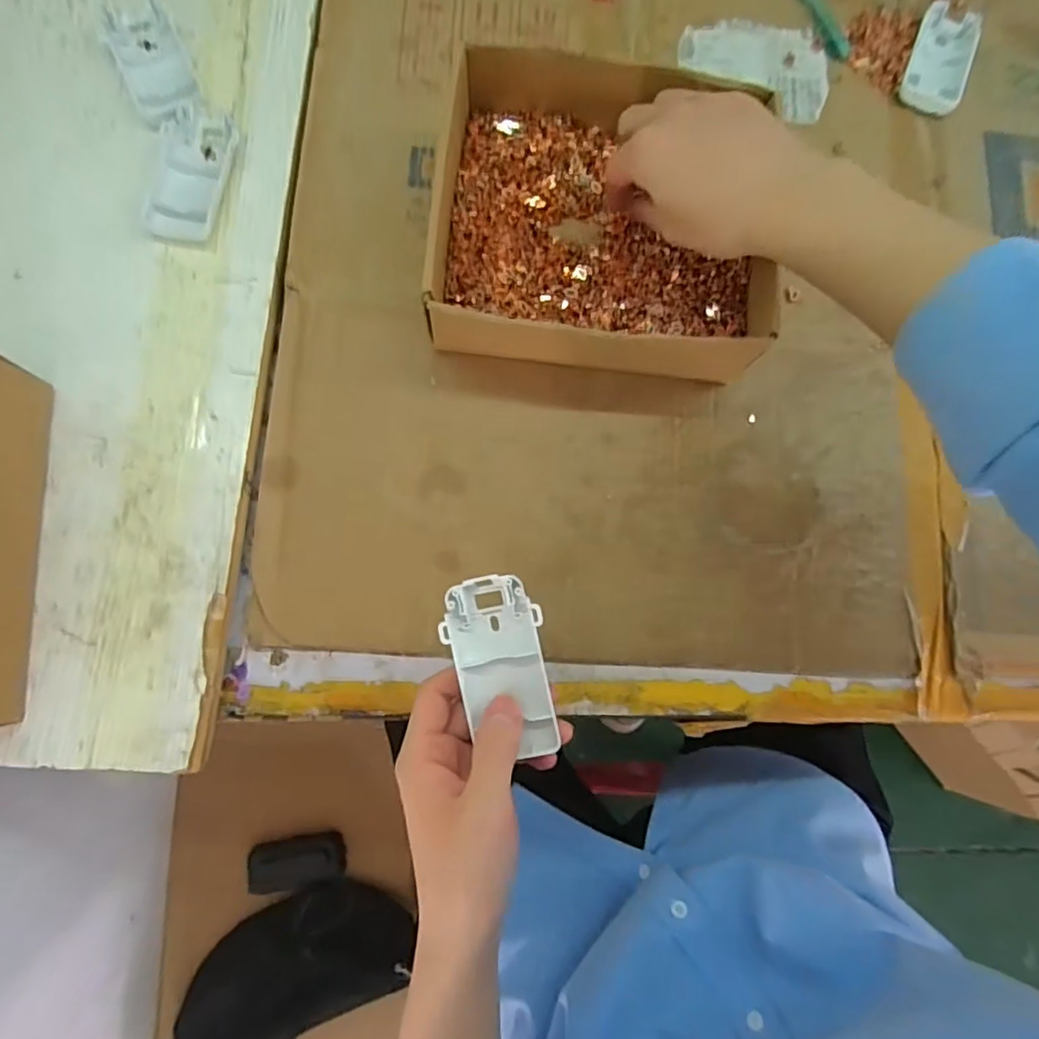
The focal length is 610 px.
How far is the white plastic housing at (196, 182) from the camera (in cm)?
41.9
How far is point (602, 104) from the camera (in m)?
0.370
